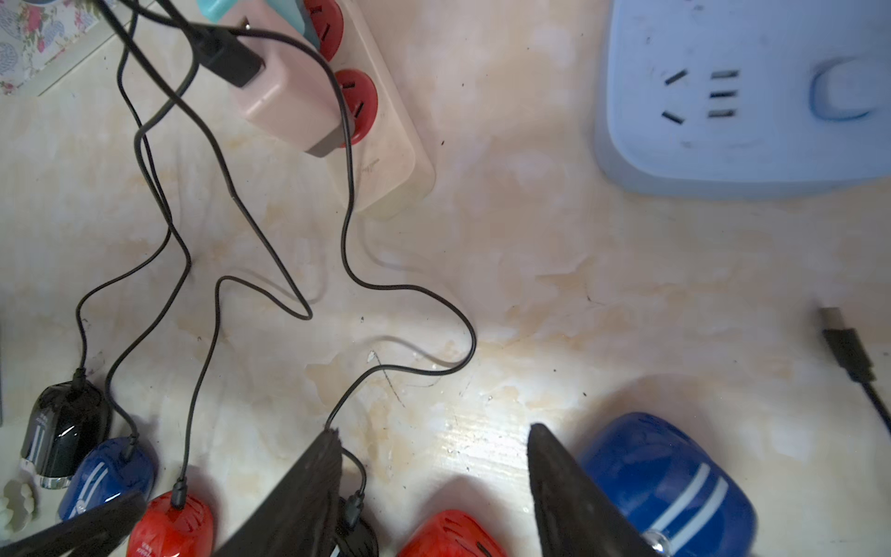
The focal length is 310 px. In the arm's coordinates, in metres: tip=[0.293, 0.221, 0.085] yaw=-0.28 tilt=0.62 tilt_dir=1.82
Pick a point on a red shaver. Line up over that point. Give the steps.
Red shaver: at (168, 530)
Spot straight below the gripper: (483, 379)
Offset right in the picture ~ -0.202 m
Offset up in the picture ~ -0.105 m
Picture right, in the arm's axes = (cos(yaw), sin(yaw)) = (cos(-0.28), sin(-0.28)) = (0.961, -0.276)
Picture up, in the arm's axes = (-sin(yaw), cos(yaw)) = (0.276, 0.961)
Move = offset right * picture right + offset up * picture up = -0.202 * (0.961, -0.276) + (-0.105) * (0.276, 0.961) = (-0.223, -0.045) m
New position = tip + move = (0.293, 0.221) + (-0.223, -0.045) = (0.070, 0.176) m
Length of the move = sqrt((-0.223)**2 + (-0.045)**2) = 0.227 m
Lined up before the move (within 0.02 m)? 0.227 >= 0.02, so no
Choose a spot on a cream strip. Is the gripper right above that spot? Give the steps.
Cream strip: at (385, 144)
Spot straight below the gripper: (483, 379)
Offset right in the picture ~ -0.041 m
Offset up in the picture ~ 0.110 m
Picture right, in the arm's axes = (cos(yaw), sin(yaw)) = (cos(-0.28), sin(-0.28)) = (0.961, -0.276)
Picture up, in the arm's axes = (-sin(yaw), cos(yaw)) = (0.276, 0.961)
Move = offset right * picture right + offset up * picture up = -0.041 * (0.961, -0.276) + 0.110 * (0.276, 0.961) = (-0.009, 0.117) m
New position = tip + move = (0.293, 0.221) + (-0.009, 0.117) = (0.284, 0.338) m
Length of the move = sqrt((-0.009)**2 + 0.117**2) = 0.117 m
Lined up (within 0.02 m)? 0.117 >= 0.02, so no
